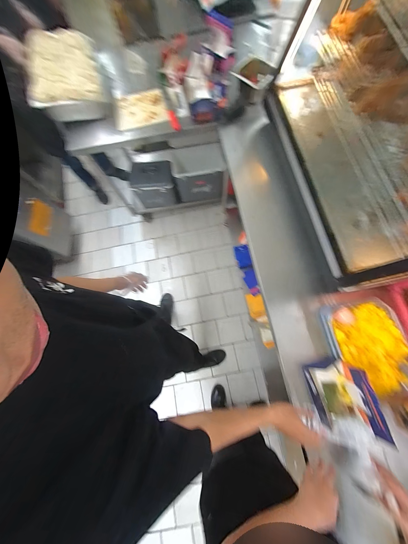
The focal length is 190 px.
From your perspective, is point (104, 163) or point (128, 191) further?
point (104, 163)

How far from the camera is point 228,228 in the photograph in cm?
173.1

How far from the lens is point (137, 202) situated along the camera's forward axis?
1.623 meters

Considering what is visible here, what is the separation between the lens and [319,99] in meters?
0.788

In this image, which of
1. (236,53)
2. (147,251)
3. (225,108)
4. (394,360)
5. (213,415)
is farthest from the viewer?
(147,251)

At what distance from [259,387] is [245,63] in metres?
1.951

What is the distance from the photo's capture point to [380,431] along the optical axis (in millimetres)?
481

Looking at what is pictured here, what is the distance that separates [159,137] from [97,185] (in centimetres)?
118.8

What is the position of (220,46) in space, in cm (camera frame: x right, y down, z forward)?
(9.7, -134.9, 111.9)

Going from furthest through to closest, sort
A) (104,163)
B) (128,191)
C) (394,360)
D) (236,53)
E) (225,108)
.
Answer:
(104,163), (128,191), (236,53), (225,108), (394,360)

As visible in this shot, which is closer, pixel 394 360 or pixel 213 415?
pixel 213 415

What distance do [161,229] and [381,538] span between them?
1.962m

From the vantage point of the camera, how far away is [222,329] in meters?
1.519

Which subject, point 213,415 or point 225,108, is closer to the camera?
point 213,415

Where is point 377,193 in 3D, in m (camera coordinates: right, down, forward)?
(0.555, -0.252, 0.598)

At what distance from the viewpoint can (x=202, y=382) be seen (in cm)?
140.5

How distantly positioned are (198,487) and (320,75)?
2398 mm

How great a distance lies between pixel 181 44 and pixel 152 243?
1.295 m

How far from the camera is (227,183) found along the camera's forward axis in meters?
1.485

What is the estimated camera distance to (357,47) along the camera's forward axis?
23.51 inches

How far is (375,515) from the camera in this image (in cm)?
58.8

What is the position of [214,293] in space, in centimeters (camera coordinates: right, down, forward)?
(9.0, 18.6, 161.4)

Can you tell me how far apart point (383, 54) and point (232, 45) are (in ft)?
3.005
